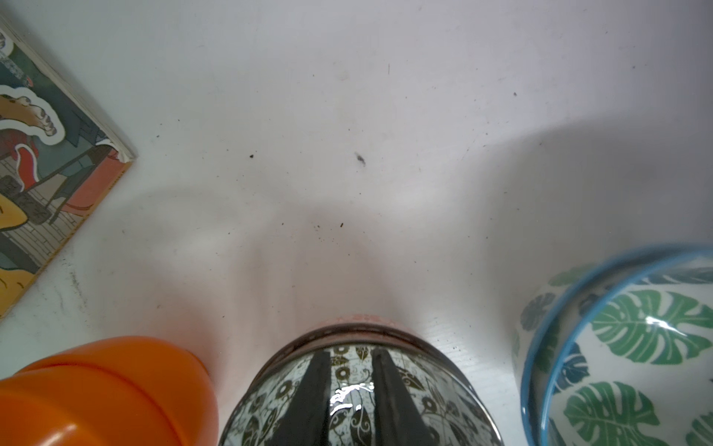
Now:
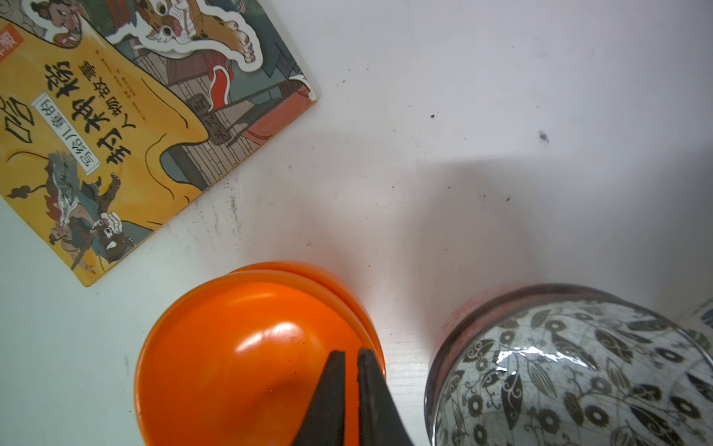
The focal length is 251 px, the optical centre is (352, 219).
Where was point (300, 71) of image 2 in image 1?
[105, 136]
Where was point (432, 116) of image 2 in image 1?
[251, 156]
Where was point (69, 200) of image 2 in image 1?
out of view
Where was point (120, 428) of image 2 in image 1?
out of view
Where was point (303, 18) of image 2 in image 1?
[103, 79]
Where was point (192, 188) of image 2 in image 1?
[23, 273]
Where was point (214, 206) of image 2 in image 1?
[55, 286]
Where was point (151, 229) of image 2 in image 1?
out of view
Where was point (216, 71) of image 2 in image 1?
[19, 150]
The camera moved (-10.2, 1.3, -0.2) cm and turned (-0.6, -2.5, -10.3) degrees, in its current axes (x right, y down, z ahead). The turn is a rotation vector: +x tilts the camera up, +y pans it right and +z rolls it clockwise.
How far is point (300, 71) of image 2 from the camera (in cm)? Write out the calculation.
Match in image 1: (105, 136)
Lens distortion: small, but non-square pixels can throw off triangulation
Depth ≈ 16.4 cm
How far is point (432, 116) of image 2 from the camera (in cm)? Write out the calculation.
Match in image 1: (251, 156)
Lens distortion: small
With the camera's turn undone = (251, 156) rotated by (0.6, 2.5, 10.3) degrees = (276, 138)
Parallax in x = 276 - 432 = -156 px
Pixels from centre = 276 - 352 = -76 px
Depth = (focal length · move right - pixels from centre · move ahead) / parallax = (251 · (-10.2) - (-76) · (-0.2)) / (-156) = (-2560.2 - 15.2) / (-156) = -2575.4 / (-156) = 16.5 cm
